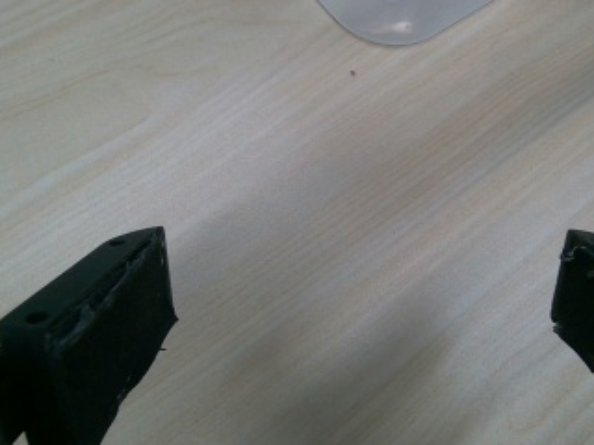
The camera sees the spot at pixel column 75, row 115 at a depth of 6 in.
Checking the spot at pixel column 205, row 60 against the spot at pixel column 255, row 240, the one with less depth is the spot at pixel column 255, row 240.
The camera is separated from the spot at pixel column 559, row 362 by 5 in.
The vector from the spot at pixel column 205, row 60 to the spot at pixel column 123, row 316 has a length of 5 in.
The spot at pixel column 559, row 362 lies at a distance from the spot at pixel column 75, row 115 of about 8 in.
